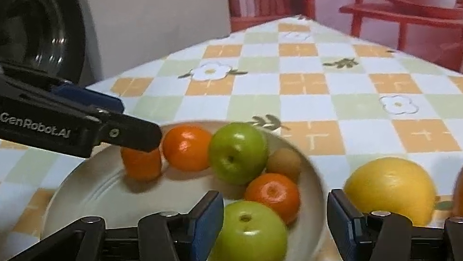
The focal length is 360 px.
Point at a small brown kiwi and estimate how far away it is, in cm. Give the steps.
Location: (285, 162)
Endpoints: (268, 156), (300, 168)
Span in pixels = sqrt((300 - 268)^2 + (168 - 156)^2) = 34 px
Physical span ≈ 2.4 cm
Distance from the camera = focal length * physical span / span in pixels = 360 * 2.4 / 34 = 25.4 cm
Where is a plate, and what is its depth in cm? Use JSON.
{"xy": [99, 188], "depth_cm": 25.6}
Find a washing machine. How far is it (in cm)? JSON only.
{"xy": [9, 3], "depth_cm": 78.0}
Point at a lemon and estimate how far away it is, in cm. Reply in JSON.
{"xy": [388, 184], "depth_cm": 19.6}
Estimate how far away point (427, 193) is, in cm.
19.5
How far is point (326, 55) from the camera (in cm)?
49.3
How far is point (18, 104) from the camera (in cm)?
11.9
